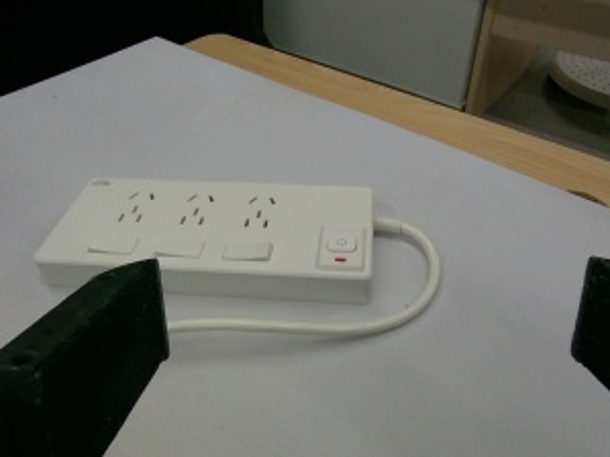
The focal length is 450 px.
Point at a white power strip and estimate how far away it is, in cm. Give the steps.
Position in the image: (253, 239)
Edges: (53, 229), (373, 246)
Span in pixels = √((373 - 53)² + (246 - 229)²) = 320 px
True span ≈ 21.3 cm
Depth = focal length · true span / span in pixels = 450 · 21.3 / 320 = 30.0 cm
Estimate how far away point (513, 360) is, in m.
0.246
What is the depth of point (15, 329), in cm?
26.8
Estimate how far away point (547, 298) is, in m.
0.274
